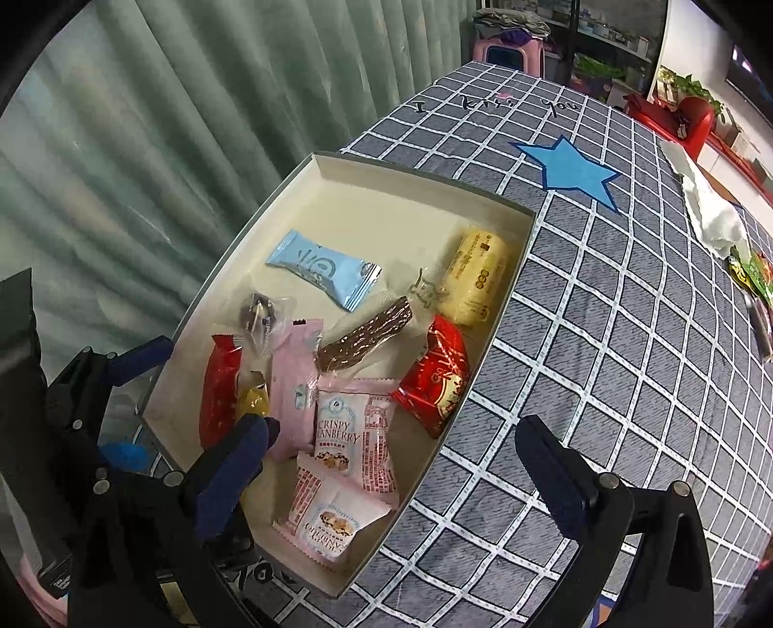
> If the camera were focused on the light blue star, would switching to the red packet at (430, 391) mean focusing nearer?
yes
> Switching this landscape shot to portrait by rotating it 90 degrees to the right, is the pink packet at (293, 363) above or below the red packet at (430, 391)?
above
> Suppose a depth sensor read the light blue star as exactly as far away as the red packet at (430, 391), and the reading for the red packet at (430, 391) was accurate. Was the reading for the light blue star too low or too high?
too low
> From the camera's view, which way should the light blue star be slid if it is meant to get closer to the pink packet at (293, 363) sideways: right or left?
left
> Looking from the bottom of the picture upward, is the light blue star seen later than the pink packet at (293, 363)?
yes
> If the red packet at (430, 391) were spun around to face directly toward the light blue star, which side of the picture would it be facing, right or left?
right
